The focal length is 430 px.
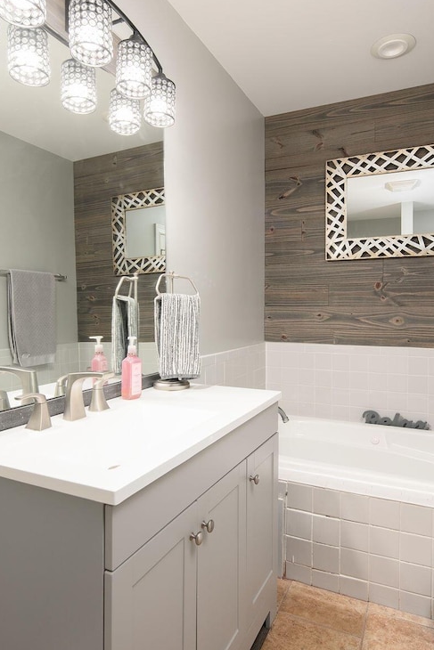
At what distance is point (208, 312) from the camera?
2.26m

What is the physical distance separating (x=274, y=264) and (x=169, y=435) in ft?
6.39

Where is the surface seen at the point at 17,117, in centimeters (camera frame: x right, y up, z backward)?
(-57, 59, -122)

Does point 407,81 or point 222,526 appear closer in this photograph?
point 222,526

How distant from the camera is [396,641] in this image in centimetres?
160

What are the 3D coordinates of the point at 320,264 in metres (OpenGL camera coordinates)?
(0.70, 0.41, -2.84)

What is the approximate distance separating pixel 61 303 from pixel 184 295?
0.63 meters

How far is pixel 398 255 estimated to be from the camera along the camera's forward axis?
102 inches

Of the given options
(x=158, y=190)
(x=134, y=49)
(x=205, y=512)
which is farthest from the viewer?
(x=158, y=190)

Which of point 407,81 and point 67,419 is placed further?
point 407,81

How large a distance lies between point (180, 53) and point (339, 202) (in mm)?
1327

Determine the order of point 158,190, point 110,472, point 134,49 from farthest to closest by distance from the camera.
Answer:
1. point 158,190
2. point 134,49
3. point 110,472

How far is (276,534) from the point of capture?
1.69m

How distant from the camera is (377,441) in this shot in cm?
251

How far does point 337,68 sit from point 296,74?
0.23 meters

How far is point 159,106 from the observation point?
165 centimetres

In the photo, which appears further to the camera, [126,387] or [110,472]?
[126,387]

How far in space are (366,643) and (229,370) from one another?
136cm

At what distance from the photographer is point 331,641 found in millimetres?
1615

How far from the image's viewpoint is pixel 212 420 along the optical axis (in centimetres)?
126

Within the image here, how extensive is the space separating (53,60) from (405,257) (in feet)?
7.05

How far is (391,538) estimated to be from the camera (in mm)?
1767

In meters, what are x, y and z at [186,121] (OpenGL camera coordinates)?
(-0.14, 0.97, -2.02)
